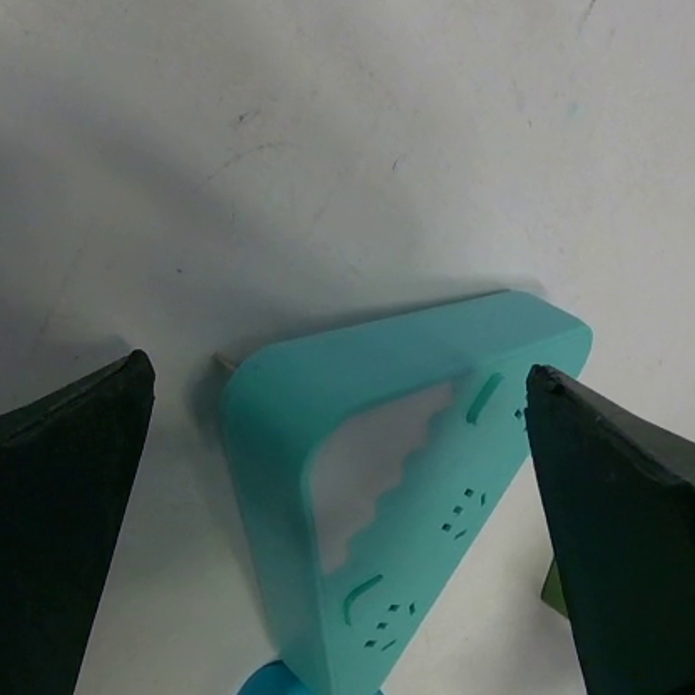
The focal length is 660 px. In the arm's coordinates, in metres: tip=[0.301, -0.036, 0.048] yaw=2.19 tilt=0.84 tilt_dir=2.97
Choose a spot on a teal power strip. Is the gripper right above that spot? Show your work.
Teal power strip: at (375, 436)
Going straight down, the gripper lands at: (337, 375)
Error right in the picture ≈ 0.005 m
Error up in the picture ≈ -0.015 m
Picture right, in the arm's axes = (cos(yaw), sin(yaw)) = (cos(2.19), sin(2.19)) = (-0.580, 0.814)
Picture up, in the arm's axes = (-sin(yaw), cos(yaw)) = (-0.814, -0.580)
Move = error right × picture right + error up × picture up = 0.005 × (-0.580, 0.814) + (-0.015) × (-0.814, -0.580) = (0.009, 0.013) m
Goal = tip + move = (0.301, -0.036) + (0.009, 0.013) = (0.310, -0.023) m
Length of the move = √(0.009² + 0.013²) = 0.016 m
Lined up (within 0.02 m)? 0.016 < 0.02, so yes
